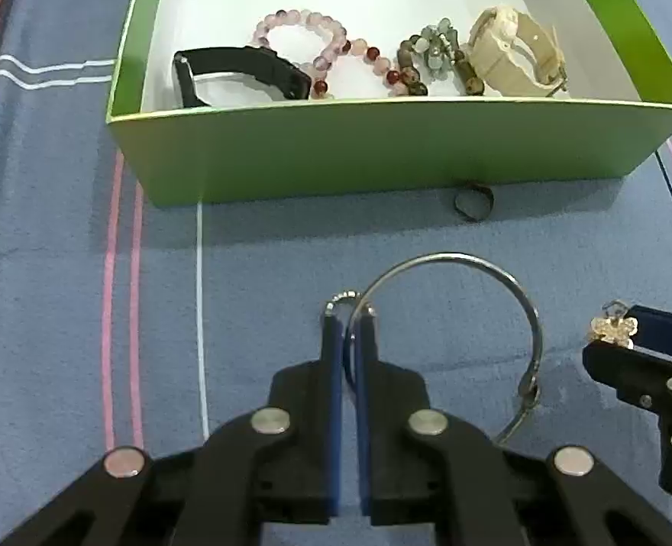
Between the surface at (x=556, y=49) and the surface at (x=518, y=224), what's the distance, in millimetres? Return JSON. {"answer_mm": 120}
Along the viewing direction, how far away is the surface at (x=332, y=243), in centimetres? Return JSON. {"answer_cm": 22.1}
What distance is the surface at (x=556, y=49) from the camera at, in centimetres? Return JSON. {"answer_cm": 24.6}
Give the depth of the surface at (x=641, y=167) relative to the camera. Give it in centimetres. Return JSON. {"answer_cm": 25.4}
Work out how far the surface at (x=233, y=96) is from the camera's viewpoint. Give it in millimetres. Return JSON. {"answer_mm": 238}
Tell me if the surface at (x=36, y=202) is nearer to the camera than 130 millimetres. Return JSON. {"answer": false}
